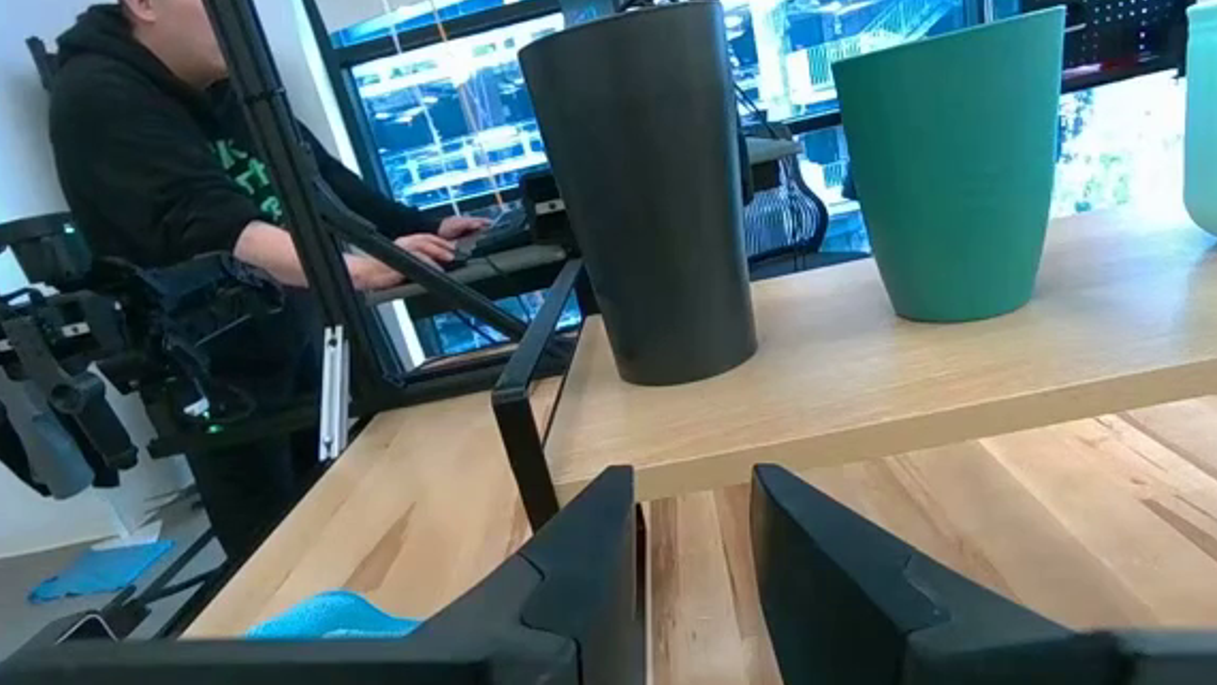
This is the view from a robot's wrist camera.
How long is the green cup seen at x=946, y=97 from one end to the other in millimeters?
Maybe 104 mm.
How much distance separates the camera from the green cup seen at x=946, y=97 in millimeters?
It's 227 mm away.
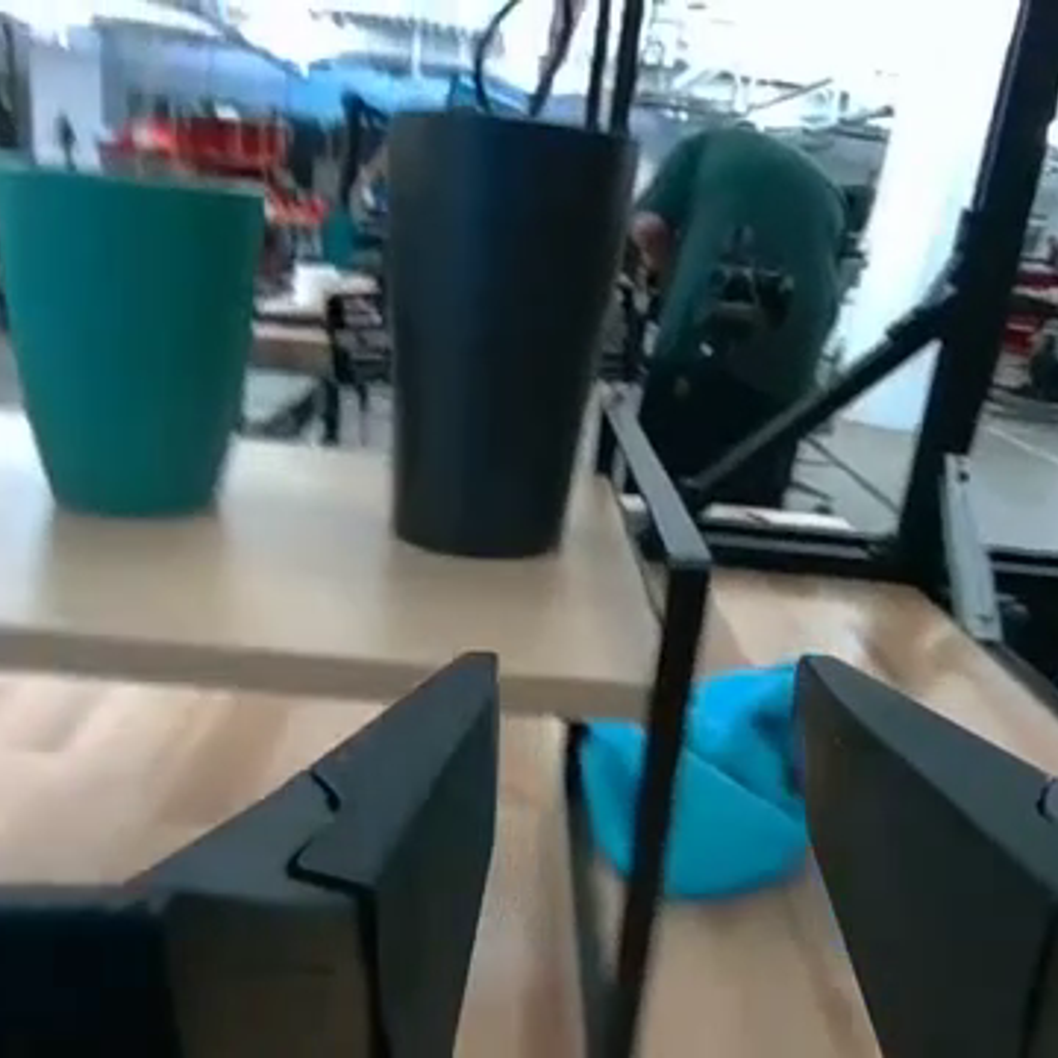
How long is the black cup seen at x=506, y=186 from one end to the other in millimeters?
Maybe 126 mm.
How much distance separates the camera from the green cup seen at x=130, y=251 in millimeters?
It's 260 mm away.
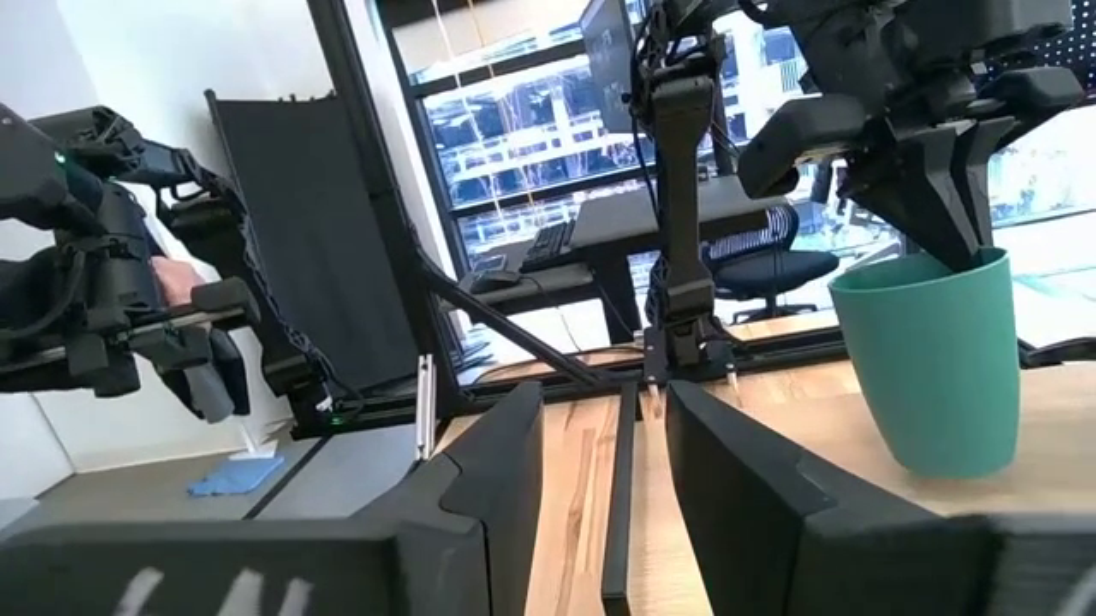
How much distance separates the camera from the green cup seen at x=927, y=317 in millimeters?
It's 245 mm away.
